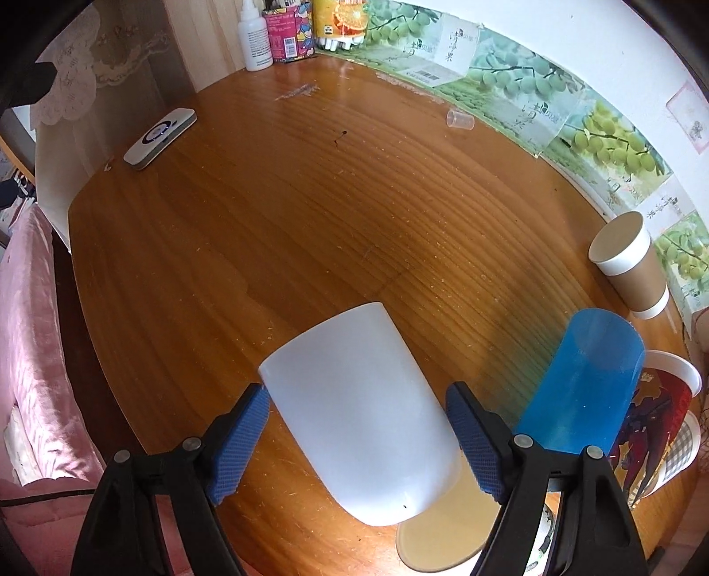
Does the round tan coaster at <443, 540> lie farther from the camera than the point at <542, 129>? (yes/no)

No.

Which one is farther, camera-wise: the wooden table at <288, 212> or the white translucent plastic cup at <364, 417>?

wooden table

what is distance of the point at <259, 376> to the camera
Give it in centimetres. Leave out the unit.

15.2

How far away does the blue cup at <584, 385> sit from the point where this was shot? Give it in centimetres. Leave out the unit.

10.5

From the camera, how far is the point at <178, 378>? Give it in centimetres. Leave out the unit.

14.9

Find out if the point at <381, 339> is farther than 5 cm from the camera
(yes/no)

Yes.

